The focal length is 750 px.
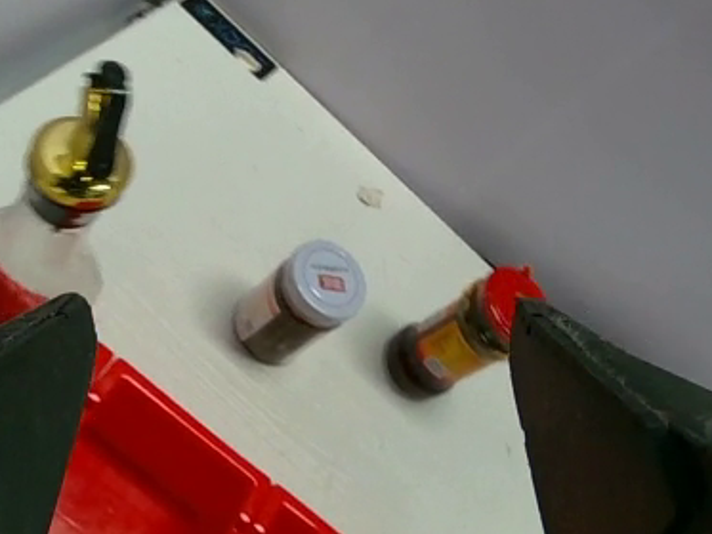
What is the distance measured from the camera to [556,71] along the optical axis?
2.157ft

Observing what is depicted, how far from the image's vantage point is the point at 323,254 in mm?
534

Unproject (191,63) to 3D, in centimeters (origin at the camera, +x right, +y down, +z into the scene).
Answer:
(-15.2, -18.8, 67.9)

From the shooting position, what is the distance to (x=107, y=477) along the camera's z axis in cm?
47.1

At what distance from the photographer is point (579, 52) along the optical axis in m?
0.64

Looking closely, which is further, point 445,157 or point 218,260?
point 445,157

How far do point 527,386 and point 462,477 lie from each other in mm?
529

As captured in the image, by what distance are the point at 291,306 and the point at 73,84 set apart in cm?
26.6

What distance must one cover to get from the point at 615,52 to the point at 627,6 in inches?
1.58

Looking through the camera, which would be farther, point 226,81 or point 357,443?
point 226,81

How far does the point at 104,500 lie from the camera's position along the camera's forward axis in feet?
1.52

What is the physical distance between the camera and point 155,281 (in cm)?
55.8

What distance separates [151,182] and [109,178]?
36.6 centimetres

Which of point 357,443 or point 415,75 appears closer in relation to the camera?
point 357,443

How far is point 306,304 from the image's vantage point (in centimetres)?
51.3

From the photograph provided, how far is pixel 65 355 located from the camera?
5.23 inches

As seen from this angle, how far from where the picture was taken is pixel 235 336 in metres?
0.58

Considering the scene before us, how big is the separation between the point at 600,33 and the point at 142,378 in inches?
18.04

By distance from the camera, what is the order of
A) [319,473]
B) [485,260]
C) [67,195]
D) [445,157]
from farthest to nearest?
1. [485,260]
2. [445,157]
3. [319,473]
4. [67,195]

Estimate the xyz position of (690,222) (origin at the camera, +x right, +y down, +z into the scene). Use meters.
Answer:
(0.309, -0.042, 0.704)

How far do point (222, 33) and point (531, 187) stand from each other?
0.34 metres

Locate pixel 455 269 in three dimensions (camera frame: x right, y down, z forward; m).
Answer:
(0.098, 0.002, 0.753)

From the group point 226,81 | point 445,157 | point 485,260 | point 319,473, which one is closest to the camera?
point 319,473
